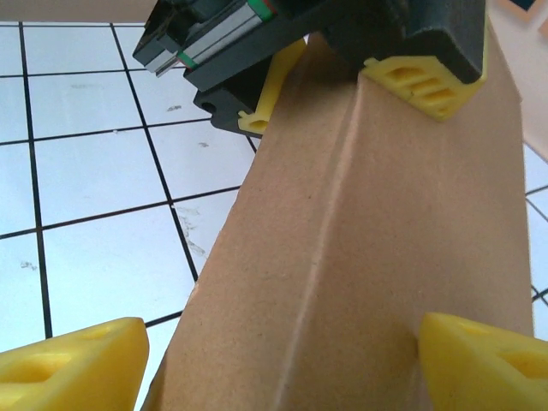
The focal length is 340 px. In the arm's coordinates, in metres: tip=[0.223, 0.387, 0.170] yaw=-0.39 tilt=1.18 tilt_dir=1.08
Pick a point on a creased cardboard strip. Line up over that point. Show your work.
Creased cardboard strip: pixel (360, 258)
Where the gripper would land: (281, 333)
Error right in the picture ≈ 0.017 m
Error up in the picture ≈ 0.012 m
Picture right, in the arm's axes = (cos(yaw), sin(yaw)) = (cos(-0.39), sin(-0.39)) = (0.925, -0.380)
Picture up, in the arm's axes = (-sin(yaw), cos(yaw)) = (0.380, 0.925)
Move = error right × picture right + error up × picture up = 0.017 × (0.925, -0.380) + 0.012 × (0.380, 0.925) = (0.020, 0.005) m
Goal = tip + move = (0.223, 0.387) + (0.020, 0.005) = (0.243, 0.392) m
Length of the move = √(0.020² + 0.005²) = 0.021 m
Already lined up (within 0.02 m)? 0.021 ≥ 0.02, so no
